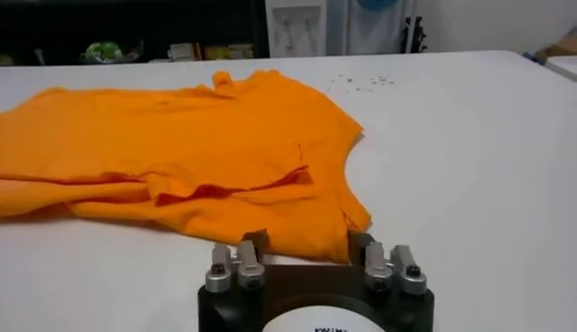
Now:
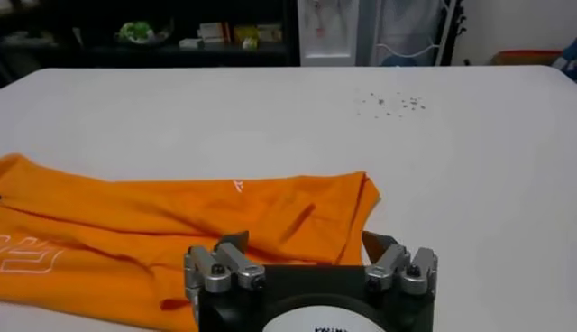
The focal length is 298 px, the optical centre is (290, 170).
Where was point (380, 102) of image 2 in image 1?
[349, 80]
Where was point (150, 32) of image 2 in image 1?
[118, 52]
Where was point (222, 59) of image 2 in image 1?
hidden
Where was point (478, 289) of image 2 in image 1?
[467, 227]
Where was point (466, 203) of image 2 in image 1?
[444, 155]
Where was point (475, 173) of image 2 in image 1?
[450, 131]
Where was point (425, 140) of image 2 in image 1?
[396, 107]
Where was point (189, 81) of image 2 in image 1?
[152, 72]
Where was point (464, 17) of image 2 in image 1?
[424, 35]
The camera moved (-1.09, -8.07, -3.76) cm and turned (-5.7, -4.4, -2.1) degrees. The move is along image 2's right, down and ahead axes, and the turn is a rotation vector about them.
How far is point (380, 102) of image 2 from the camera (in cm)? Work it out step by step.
Same point in image 1: (349, 80)
Lens distortion: small
Corrected for the turn = (349, 80) rotated by (5.7, 4.4, 2.1) degrees = (380, 47)
Shift in y = 47 − 102 = -55 px
Pixels from centre = 47 − 170 = -123 px
Depth = (focal length × move down − pixels from centre × move ahead) / shift = (298 × (-8.07) − (-123) × (-3.76)) / (-55) = (-2404.86 − 462.48) / (-55) = -2867.34 / (-55) = 52.1 cm
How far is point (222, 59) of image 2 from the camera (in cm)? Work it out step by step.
Same point in image 1: hidden, so can't triangulate
Depth ≈ 179.1 cm
